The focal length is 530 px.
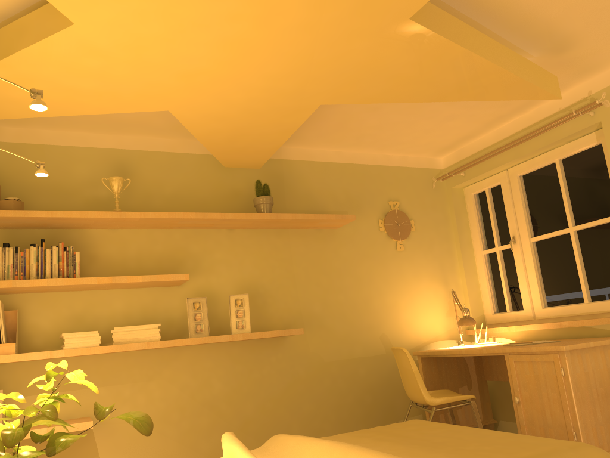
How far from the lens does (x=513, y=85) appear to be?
2934 millimetres

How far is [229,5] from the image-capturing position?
200cm

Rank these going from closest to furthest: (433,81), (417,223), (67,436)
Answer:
(67,436) < (433,81) < (417,223)

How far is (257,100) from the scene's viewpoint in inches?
110

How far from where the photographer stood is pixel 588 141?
3.69 meters

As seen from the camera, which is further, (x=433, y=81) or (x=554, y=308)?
(x=554, y=308)

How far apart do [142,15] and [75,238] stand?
184 cm

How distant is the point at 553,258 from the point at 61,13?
3.57m

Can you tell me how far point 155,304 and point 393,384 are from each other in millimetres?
1927

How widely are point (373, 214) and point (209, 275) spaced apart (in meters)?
1.49

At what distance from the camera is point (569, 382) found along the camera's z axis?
2.91 m

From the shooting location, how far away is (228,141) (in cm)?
332

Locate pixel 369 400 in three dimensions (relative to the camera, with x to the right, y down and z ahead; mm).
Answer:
(485, 1297, 4001)

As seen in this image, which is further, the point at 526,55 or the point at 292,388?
the point at 292,388

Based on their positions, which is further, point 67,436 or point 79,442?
point 79,442

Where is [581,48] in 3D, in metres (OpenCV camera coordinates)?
(1.62, -1.06, 3.10)

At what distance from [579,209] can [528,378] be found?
136cm

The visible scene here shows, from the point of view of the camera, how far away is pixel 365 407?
397 centimetres

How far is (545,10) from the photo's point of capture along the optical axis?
2.68 metres

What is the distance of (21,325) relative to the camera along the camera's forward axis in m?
3.14

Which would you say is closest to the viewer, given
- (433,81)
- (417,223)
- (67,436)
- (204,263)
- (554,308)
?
(67,436)

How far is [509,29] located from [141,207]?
2517 mm

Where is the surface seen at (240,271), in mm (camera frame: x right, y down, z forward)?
(-461, 307, 3804)
